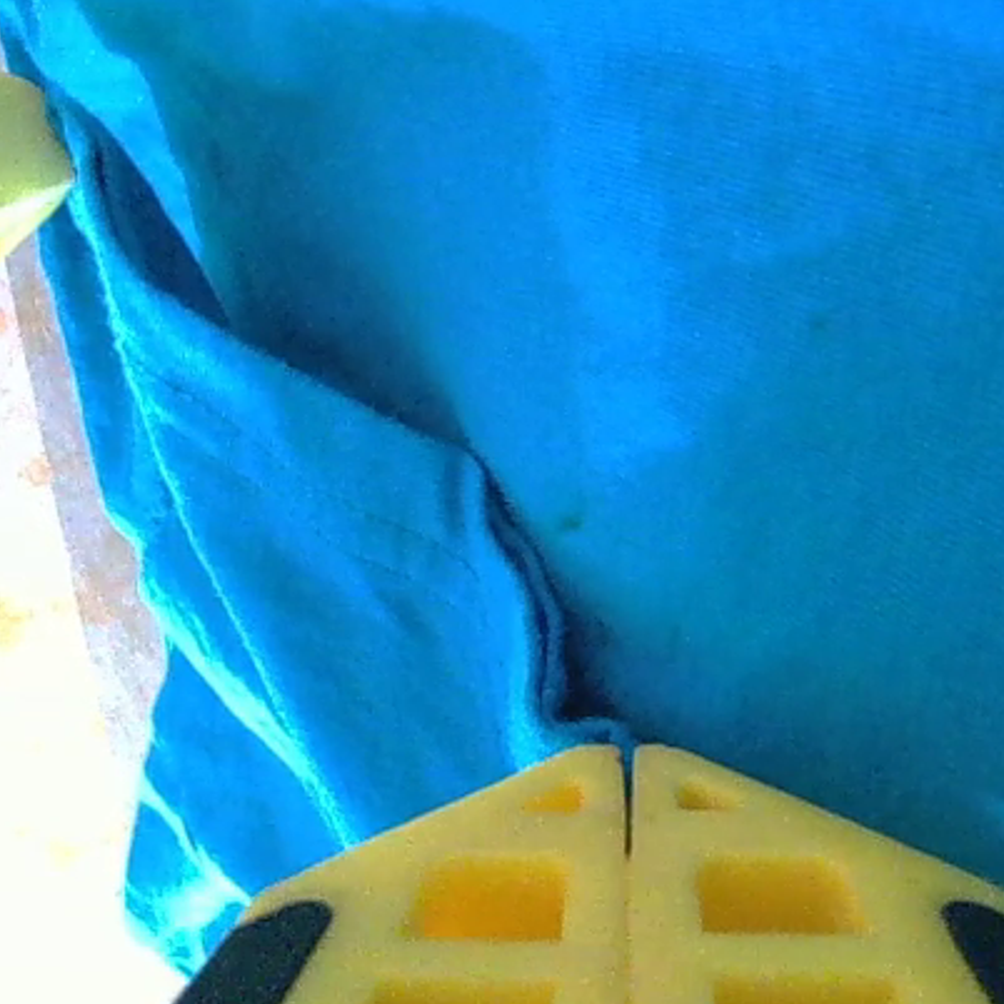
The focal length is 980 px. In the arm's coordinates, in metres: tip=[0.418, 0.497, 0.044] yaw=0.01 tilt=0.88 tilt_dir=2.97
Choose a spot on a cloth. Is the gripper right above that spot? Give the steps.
Cloth: pixel (792, 310)
Spot straight below the gripper: (700, 762)
Gap right in the image ≈ 0.009 m
Gap up in the image ≈ 0.047 m
Image right, in the arm's axes = (cos(yaw), sin(yaw)) = (cos(0.01), sin(0.01)) = (1.000, 0.010)
Image up, in the arm's axes = (-sin(yaw), cos(yaw)) = (-0.010, 1.000)
Move = gap right × image right + gap up × image up = 0.009 × (1.000, 0.010) + 0.047 × (-0.010, 1.000) = (0.009, 0.047) m
Target = tip + move = (0.418, 0.497) + (0.009, 0.047) = (0.427, 0.544) m
Distance to move = √(0.009² + 0.047²) = 0.048 m
Lined up (within 0.02 m)? 0.048 ≥ 0.02, so no
